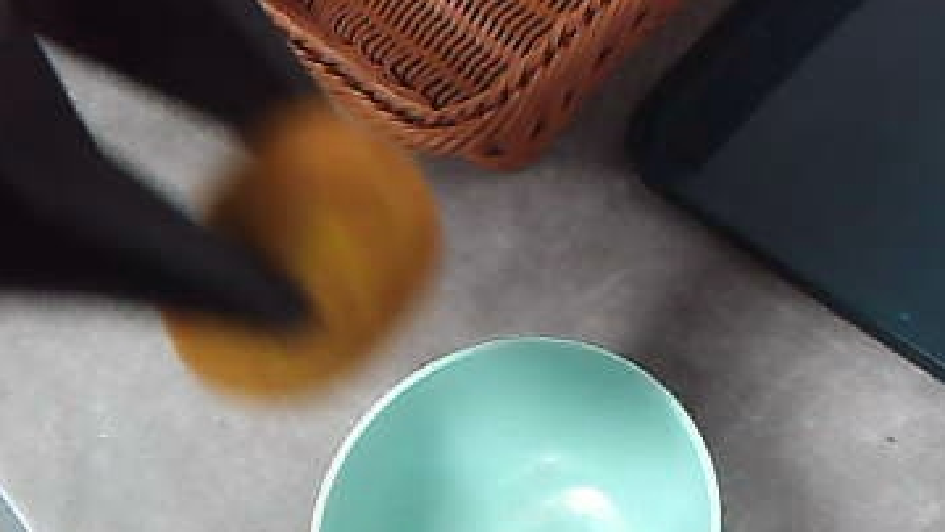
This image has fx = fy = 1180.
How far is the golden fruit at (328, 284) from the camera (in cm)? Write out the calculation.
True size ≈ 4.1 cm
Edge pixels: (217, 201), (390, 330)
Size in the image = sqrt((390 - 217)^2 + (330 - 201)^2) = 216 px
Depth = focal length * true size / size in the image = 1180 * 4.1 / 216 = 22.4 cm
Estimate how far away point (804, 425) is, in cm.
37.7
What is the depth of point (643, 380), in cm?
34.4
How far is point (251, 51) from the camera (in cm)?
24.0
